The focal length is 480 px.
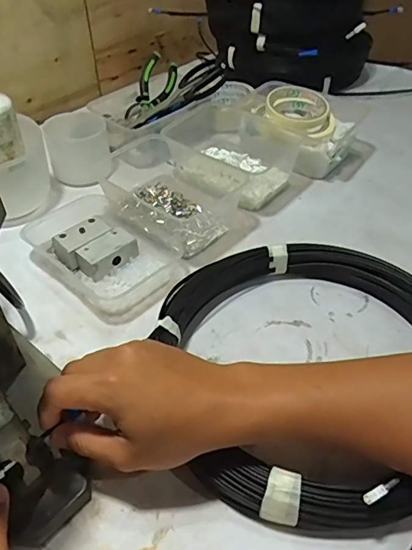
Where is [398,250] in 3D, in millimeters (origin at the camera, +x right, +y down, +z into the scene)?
(225, -29, 561)

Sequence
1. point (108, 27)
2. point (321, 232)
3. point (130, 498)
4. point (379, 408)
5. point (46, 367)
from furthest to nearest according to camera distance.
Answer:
point (108, 27), point (321, 232), point (46, 367), point (130, 498), point (379, 408)

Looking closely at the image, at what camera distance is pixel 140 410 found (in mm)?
309

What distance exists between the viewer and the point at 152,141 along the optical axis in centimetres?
64.0

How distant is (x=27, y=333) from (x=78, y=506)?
0.19m

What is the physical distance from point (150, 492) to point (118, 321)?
0.599ft

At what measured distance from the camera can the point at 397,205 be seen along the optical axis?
0.64m

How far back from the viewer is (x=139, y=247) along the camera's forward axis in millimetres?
573

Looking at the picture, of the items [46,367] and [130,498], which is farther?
[46,367]

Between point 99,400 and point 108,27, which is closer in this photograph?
point 99,400

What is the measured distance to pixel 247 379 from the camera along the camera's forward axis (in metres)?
0.34

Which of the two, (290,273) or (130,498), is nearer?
(130,498)

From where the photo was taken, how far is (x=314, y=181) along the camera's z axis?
674 millimetres

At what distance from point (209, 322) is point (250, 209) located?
0.20 m

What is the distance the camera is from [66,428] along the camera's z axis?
1.119ft

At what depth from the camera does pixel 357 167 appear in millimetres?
696

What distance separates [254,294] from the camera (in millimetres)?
518

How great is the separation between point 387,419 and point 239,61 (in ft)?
2.36

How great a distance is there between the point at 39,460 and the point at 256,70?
0.72 meters

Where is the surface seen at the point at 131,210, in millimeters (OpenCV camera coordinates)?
(-94, -81, 602)

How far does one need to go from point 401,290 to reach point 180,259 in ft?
0.79

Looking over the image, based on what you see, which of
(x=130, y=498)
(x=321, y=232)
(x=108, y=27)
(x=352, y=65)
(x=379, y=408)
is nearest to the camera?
(x=379, y=408)

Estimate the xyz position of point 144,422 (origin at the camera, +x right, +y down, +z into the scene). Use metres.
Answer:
(-0.040, 0.095, 0.310)
